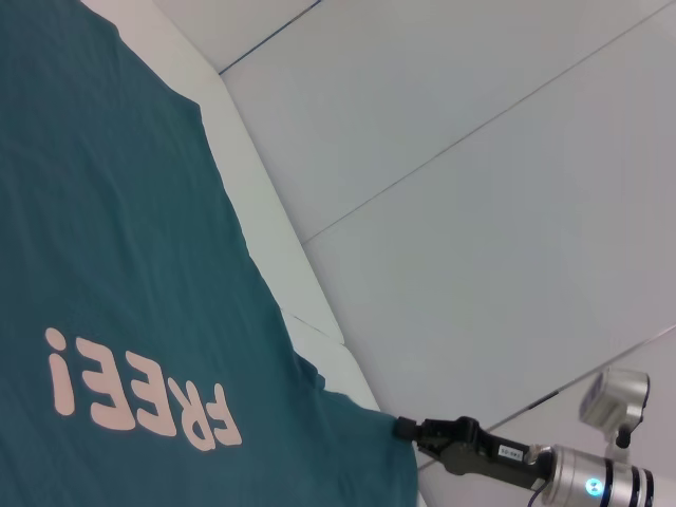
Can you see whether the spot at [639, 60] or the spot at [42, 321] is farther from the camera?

The spot at [639, 60]

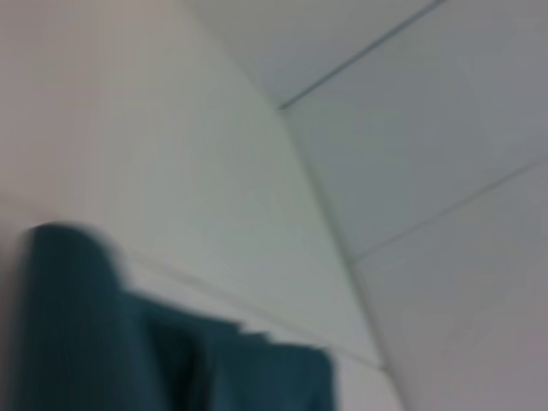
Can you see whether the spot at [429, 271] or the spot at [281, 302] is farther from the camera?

The spot at [429, 271]

